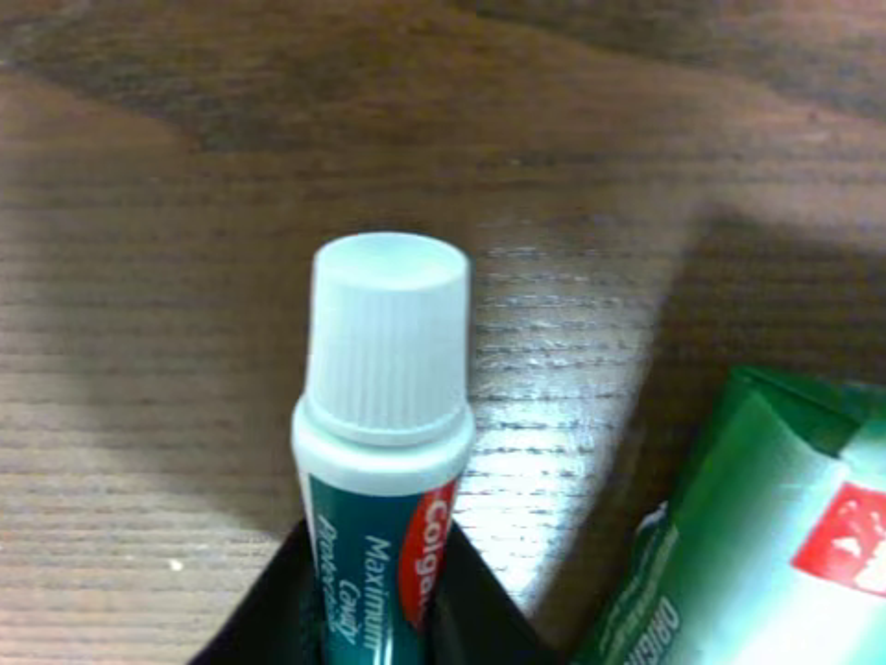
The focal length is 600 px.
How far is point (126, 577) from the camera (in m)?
0.103
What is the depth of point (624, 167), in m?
0.071
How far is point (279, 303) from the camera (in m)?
0.080
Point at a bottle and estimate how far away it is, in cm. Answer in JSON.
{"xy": [384, 433], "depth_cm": 6.4}
